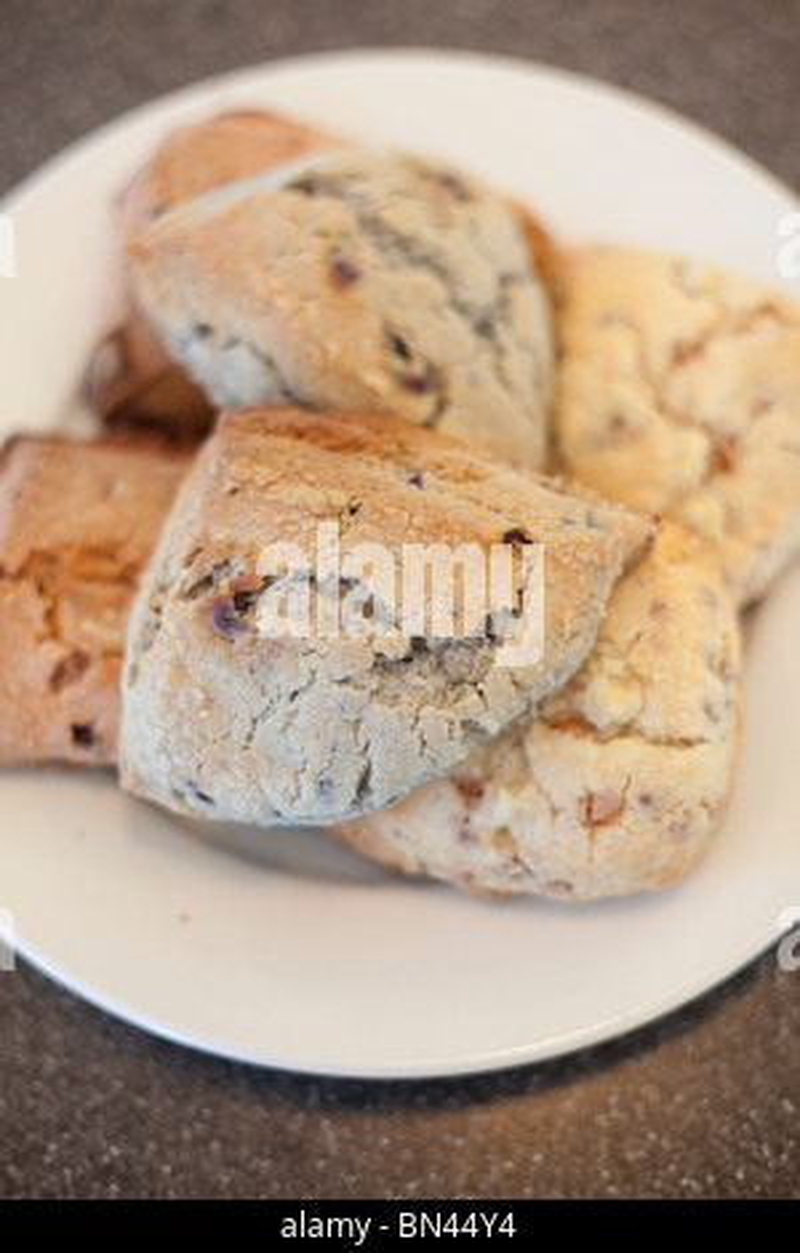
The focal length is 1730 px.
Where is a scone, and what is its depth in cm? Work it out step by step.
Location: (302, 638)
Endpoints: (126, 718), (622, 510)
Size in the image = sqrt((622 - 126)^2 + (718 - 510)^2) = 538 px
True size: about 10.0 cm
Depth = focal length * true size / size in the image = 1730 * 10.0 / 538 = 32.2 cm
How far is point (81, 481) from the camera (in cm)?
37.7
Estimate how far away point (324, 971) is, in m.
0.356
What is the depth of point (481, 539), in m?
0.322
